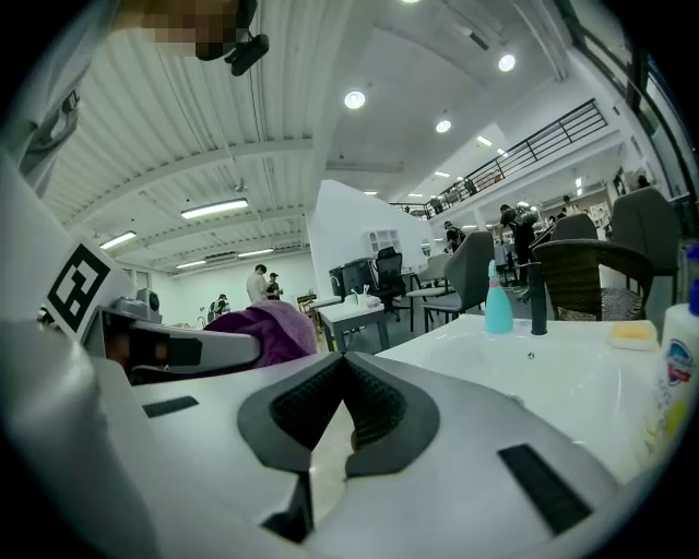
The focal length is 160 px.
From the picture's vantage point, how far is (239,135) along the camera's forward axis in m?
1.361

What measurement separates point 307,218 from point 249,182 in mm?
1307

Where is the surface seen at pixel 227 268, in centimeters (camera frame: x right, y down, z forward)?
(-373.1, -14.3, 454.8)

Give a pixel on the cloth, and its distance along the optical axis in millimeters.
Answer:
(262, 332), 141 millimeters

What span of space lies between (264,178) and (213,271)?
12.725 feet

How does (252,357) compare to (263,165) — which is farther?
(263,165)

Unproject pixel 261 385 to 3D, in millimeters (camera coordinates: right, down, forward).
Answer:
(-38, 51, 60)

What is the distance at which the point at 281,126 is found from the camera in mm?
1436

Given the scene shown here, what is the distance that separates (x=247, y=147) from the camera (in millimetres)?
1510

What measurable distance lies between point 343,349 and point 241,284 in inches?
190.64

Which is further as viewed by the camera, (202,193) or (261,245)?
(261,245)

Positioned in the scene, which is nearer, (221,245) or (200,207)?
(200,207)

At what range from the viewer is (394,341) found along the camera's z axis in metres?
1.628

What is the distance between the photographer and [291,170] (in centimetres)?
228.7

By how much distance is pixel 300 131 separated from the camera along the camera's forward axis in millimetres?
1591

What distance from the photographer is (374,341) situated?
54.34 inches

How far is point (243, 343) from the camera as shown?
0.120 meters

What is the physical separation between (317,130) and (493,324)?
2.191 m
